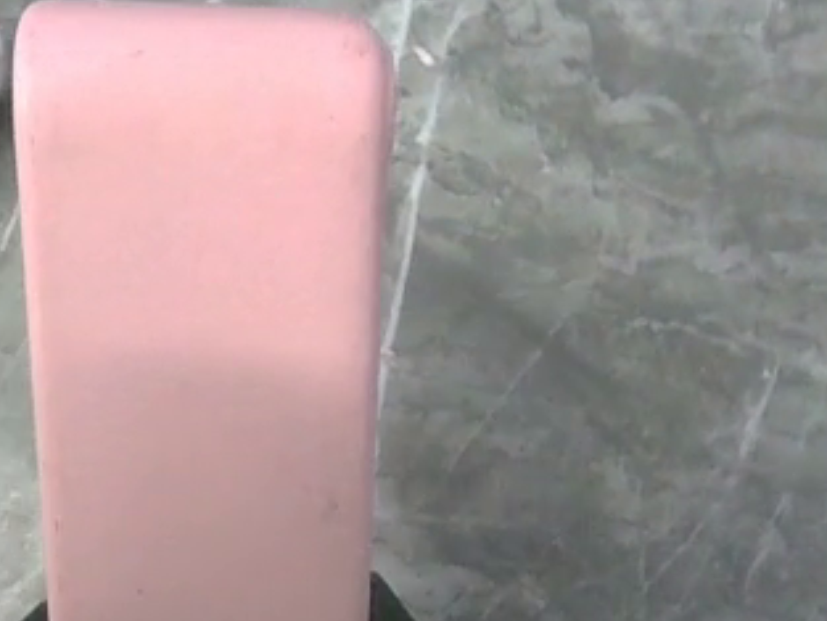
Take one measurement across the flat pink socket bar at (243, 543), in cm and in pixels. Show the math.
Physical span ≈ 2.6 cm
Edges: (43, 543), (368, 543)
Apparent span = 368 − 43 = 325 px
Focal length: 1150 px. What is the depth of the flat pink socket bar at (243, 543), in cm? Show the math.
Distance = focal length × physical span / apparent span = 1150 × 2.6 / 325 = 9.2 cm
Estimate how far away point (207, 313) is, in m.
0.087
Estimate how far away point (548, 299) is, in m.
0.203
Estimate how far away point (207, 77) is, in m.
0.081
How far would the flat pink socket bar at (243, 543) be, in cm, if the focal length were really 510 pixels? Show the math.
Distance = focal length × physical span / apparent span = 510 × 2.6 / 325 = 4.1 cm
